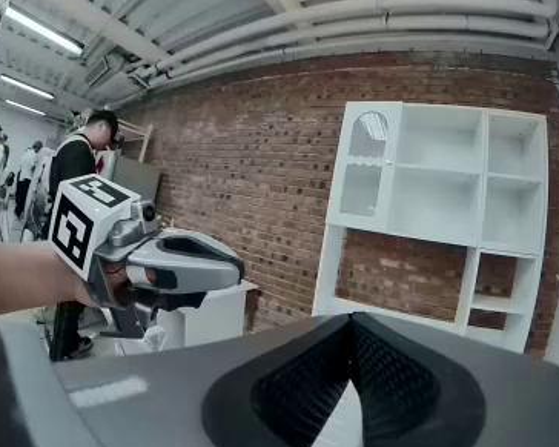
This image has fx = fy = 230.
Operator: Checking: how far is the spot at (427, 154) from the spot at (482, 72), in centimeters? Leave out the unit.
Robot: 71.0
Operator: does the spot at (452, 280) sit closer to the lens than the spot at (252, 123) does
Return a boolean.
Robot: true
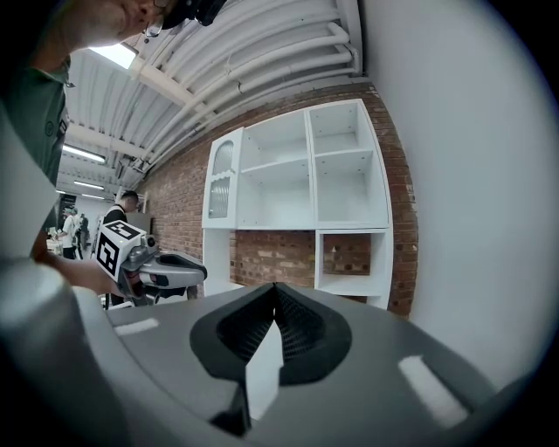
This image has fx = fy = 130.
Operator: Checking: how far is the spot at (202, 183) from the spot at (343, 257), in centimeters? Leave out the unit.
Robot: 150.4
Operator: does the spot at (390, 144) sit closer to the lens than the spot at (191, 134) does
Return a boolean.
Robot: true
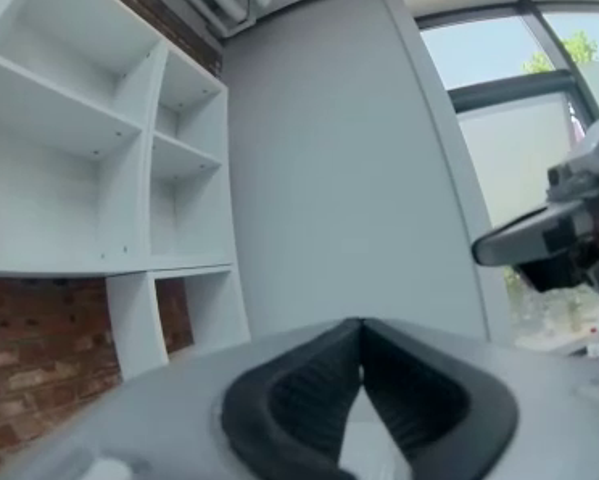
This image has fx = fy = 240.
Operator: Checking: how far is the spot at (198, 13) from the spot at (285, 31), in centimeters? Leave out the unit.
Robot: 54.4
Operator: does the spot at (503, 84) sit closer to the lens than the spot at (198, 13) does
Return a boolean.
Robot: true
